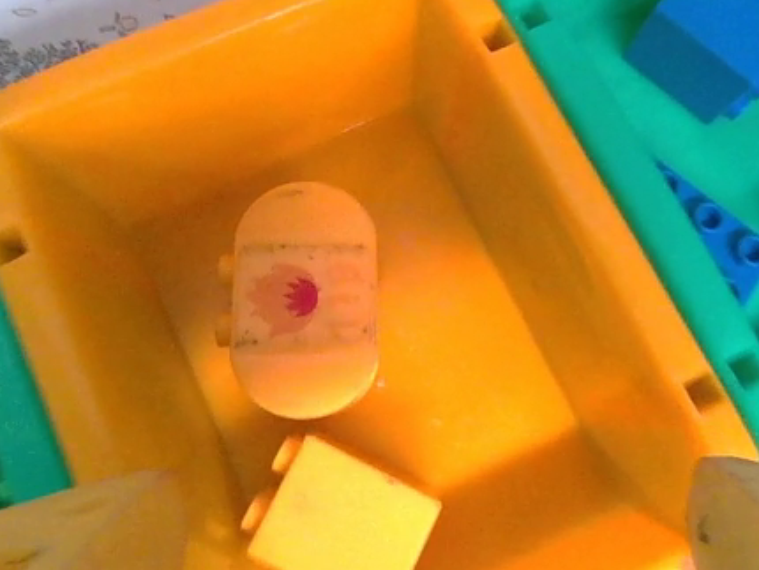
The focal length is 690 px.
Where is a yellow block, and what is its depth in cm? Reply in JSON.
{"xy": [341, 528], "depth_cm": 16.8}
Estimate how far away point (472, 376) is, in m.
0.211
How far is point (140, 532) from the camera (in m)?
0.082
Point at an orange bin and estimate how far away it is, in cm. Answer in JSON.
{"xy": [117, 140], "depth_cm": 16.6}
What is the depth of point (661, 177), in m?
0.147
